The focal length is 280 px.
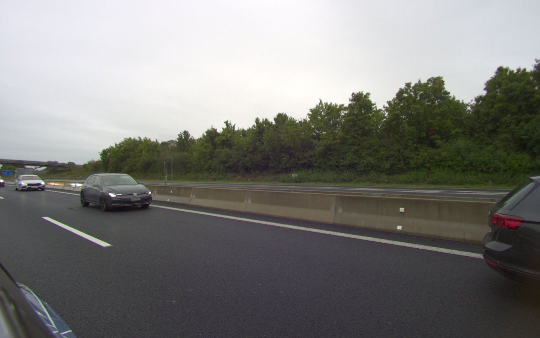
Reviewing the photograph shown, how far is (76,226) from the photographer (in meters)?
7.92

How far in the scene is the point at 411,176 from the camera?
30935mm

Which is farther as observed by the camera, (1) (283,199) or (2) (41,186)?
(2) (41,186)

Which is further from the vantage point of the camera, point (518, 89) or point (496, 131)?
point (496, 131)

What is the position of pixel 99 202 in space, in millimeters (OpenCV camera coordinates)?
(-6623, 1315, 11149)

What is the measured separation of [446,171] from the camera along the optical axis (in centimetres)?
2966

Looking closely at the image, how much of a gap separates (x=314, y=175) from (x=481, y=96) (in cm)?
2107

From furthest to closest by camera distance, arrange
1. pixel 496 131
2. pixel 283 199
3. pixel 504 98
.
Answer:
pixel 496 131 → pixel 504 98 → pixel 283 199

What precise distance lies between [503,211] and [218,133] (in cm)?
5314

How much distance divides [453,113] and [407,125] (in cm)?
590

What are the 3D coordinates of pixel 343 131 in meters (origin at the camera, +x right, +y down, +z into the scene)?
(10.72, -4.88, 38.78)

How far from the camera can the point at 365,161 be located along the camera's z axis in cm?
3466

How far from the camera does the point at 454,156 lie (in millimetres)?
29411

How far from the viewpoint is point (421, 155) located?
3156cm

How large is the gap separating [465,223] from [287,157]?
1385 inches

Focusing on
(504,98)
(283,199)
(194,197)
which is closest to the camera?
(283,199)

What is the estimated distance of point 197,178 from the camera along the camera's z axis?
171 feet

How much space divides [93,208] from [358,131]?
3321 cm

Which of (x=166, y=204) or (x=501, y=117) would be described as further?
(x=501, y=117)

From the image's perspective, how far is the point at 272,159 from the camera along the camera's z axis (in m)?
43.1

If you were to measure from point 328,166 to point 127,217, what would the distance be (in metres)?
30.3

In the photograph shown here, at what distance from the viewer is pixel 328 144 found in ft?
123

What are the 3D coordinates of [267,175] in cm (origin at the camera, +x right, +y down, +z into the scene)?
(25, 108, 4371)
